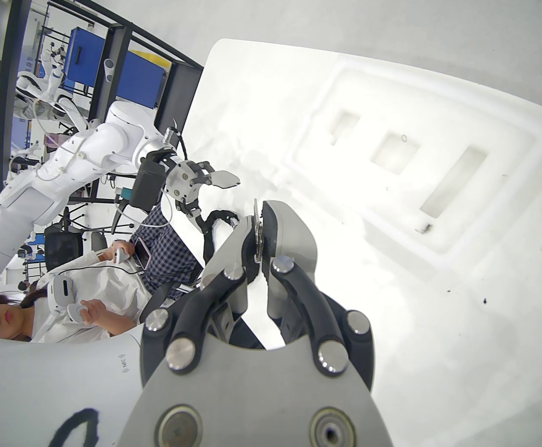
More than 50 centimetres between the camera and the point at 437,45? yes
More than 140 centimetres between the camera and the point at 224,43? no
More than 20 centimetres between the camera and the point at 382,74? yes
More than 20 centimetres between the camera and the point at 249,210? yes
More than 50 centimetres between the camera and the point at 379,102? no
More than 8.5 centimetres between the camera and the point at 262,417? no
